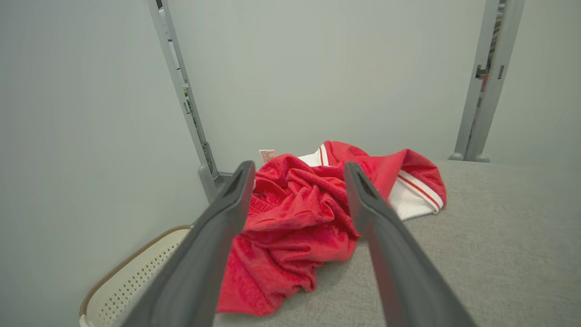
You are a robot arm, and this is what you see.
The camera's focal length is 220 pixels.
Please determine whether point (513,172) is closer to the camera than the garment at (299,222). No
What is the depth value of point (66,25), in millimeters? Estimated at 410 mm.
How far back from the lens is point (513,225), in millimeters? The camera is 261 mm from point (513,225).
